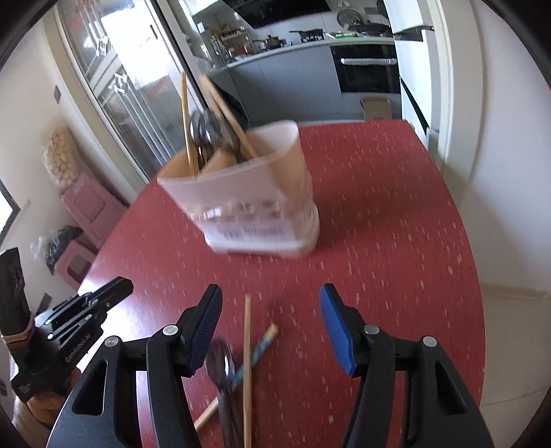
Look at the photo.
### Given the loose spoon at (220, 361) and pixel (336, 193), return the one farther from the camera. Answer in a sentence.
Comparing how far the loose spoon at (220, 361) and pixel (336, 193) are from the camera, the farther is pixel (336, 193).

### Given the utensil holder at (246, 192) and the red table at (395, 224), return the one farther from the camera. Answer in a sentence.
Comparing how far the utensil holder at (246, 192) and the red table at (395, 224) are from the camera, the farther is the red table.

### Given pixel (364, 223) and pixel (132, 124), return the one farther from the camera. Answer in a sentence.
Comparing how far pixel (364, 223) and pixel (132, 124) are from the camera, the farther is pixel (132, 124).

